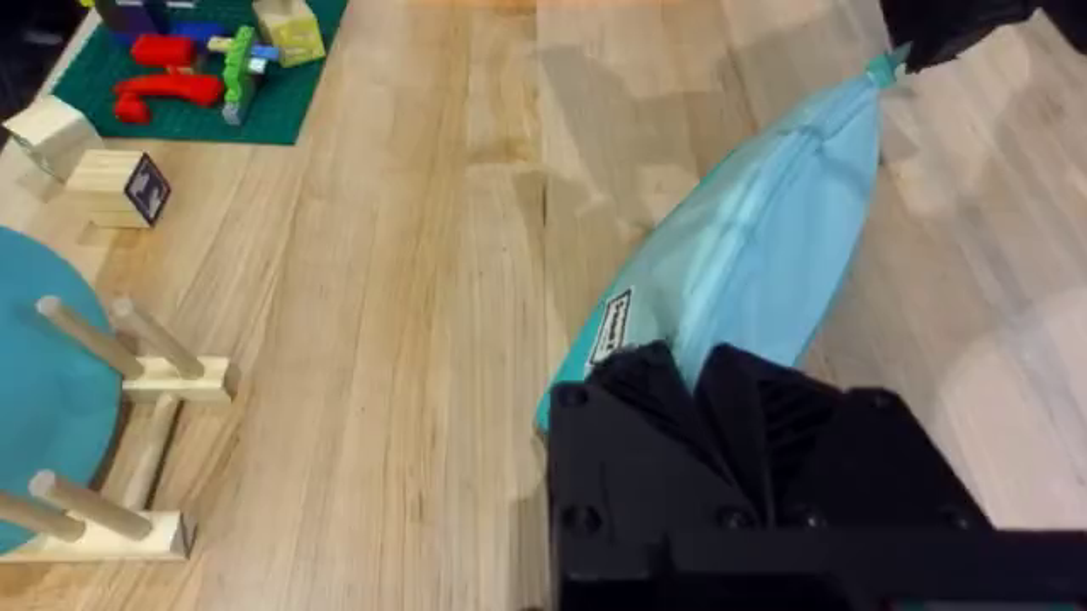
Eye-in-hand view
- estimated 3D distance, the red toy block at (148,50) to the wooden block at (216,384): 0.24 m
